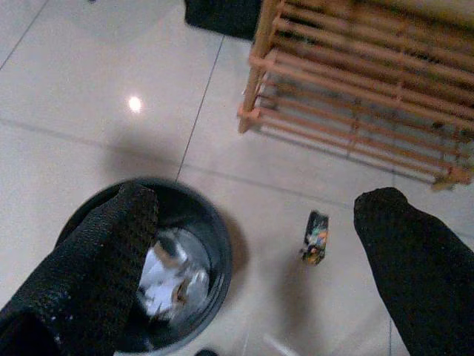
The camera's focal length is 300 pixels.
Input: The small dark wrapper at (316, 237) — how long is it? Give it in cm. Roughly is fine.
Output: 12 cm.
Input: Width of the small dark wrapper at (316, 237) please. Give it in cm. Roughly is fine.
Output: 5 cm.
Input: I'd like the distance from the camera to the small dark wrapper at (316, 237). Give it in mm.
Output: 668 mm.
